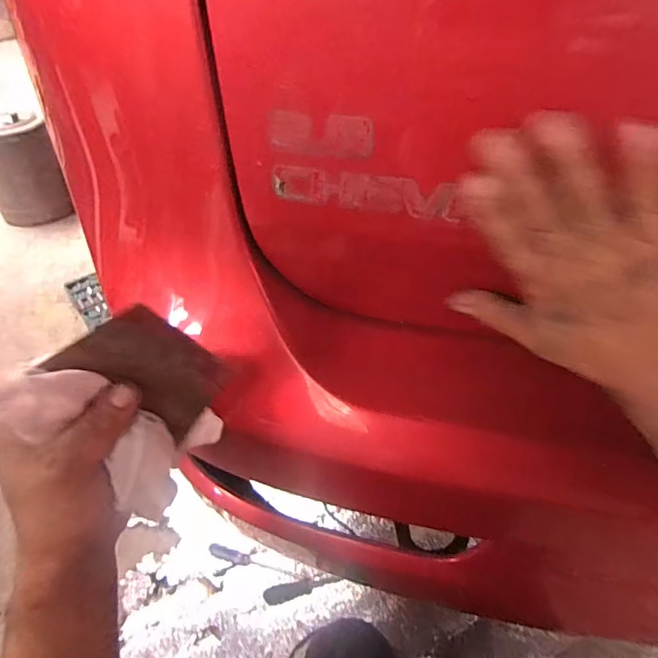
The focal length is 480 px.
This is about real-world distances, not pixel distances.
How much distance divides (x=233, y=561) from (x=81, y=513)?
31.80 inches

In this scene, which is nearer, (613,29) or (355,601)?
(613,29)

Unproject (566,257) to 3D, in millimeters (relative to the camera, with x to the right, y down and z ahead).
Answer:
(132, -40, 270)

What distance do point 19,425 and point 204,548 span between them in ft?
2.779

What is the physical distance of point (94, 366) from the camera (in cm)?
27.9

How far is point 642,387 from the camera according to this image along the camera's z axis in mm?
273

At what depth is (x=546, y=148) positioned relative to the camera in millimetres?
240

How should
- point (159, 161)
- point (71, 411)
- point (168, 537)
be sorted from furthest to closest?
point (168, 537)
point (159, 161)
point (71, 411)

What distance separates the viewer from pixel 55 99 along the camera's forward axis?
35.7 centimetres

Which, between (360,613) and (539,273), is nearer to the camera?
(539,273)

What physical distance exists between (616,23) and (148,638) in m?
1.268

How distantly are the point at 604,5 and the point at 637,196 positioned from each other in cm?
61.4

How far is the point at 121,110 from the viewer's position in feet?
1.358

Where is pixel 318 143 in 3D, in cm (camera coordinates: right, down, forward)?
(-0.6, -10.6, 27.7)

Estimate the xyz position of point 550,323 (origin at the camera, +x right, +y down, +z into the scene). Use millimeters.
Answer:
(137, -3, 298)

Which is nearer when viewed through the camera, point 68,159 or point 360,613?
point 68,159

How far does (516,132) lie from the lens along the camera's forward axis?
241 millimetres

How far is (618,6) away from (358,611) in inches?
42.45

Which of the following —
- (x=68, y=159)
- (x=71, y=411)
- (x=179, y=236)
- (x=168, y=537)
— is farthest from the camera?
(x=168, y=537)

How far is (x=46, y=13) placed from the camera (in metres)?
0.328

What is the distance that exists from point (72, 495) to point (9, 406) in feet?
0.201

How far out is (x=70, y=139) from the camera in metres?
0.378

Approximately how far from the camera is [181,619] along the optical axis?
0.920 metres
